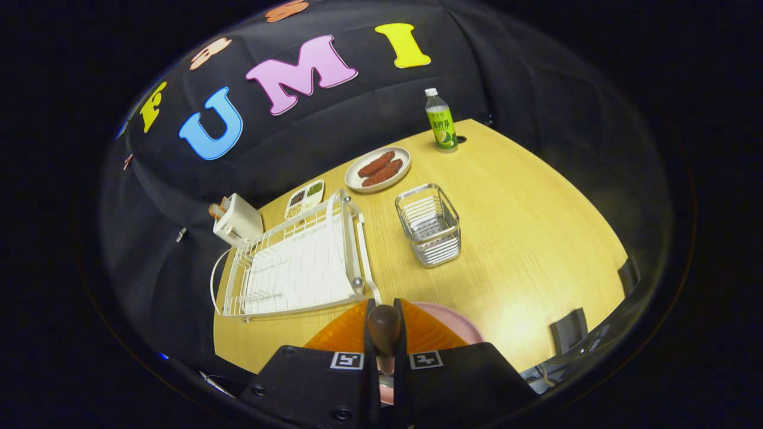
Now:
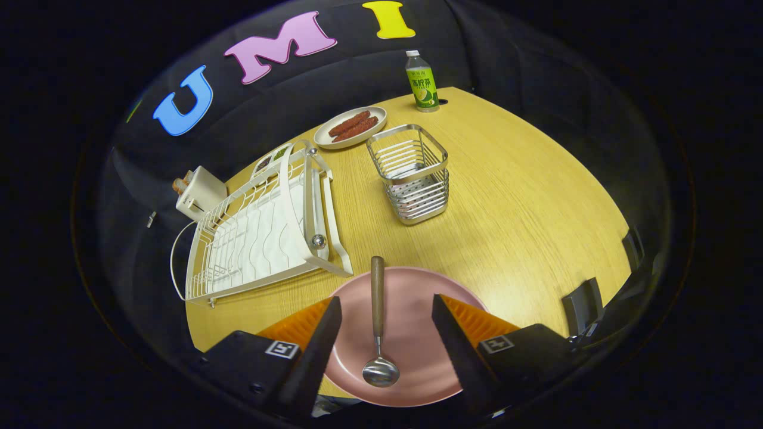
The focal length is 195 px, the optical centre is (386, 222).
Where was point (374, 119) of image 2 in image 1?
[399, 162]
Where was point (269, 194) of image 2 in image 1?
[306, 231]
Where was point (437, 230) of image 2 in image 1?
[451, 272]
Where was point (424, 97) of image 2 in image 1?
[444, 139]
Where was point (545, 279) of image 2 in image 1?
[537, 310]
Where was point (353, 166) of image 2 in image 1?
[382, 209]
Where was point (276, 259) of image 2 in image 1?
[319, 290]
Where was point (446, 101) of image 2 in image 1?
[464, 139]
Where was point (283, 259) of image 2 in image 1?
[326, 291]
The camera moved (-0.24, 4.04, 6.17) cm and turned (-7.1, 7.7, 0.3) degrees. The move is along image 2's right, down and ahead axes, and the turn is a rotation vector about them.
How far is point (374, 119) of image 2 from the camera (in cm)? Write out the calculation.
In image 1: (399, 162)
Lens distortion: too large to triangulate
Depth by eye ≈ 40.9 cm
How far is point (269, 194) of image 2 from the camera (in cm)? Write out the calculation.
In image 1: (306, 231)
Lens distortion: too large to triangulate
Depth by eye ≈ 37.7 cm
